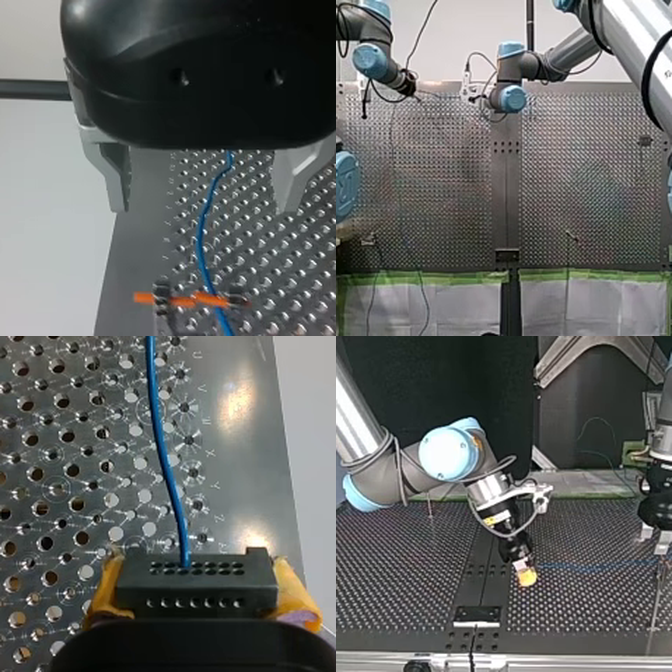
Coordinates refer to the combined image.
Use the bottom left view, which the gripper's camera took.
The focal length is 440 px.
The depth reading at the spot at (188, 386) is 0.268 m.
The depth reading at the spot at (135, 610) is 0.107 m.
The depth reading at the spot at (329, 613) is 0.282 m.
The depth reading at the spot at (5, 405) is 0.256 m.
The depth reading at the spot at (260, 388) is 0.273 m.
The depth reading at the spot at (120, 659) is 0.076 m.
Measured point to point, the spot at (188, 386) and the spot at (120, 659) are 0.216 m apart.
